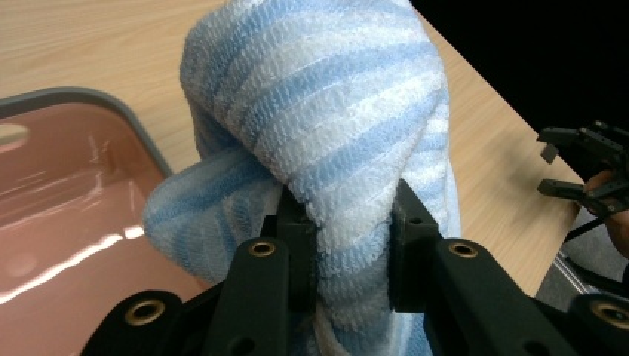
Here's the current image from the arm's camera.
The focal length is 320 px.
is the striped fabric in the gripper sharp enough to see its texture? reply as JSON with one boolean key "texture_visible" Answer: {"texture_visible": true}
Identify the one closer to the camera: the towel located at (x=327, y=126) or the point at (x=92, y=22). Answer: towel located at (x=327, y=126)
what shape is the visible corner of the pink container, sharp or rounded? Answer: The visible corner is rounded.
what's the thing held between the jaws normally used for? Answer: It's a towel, normally used for drying or wiping things.
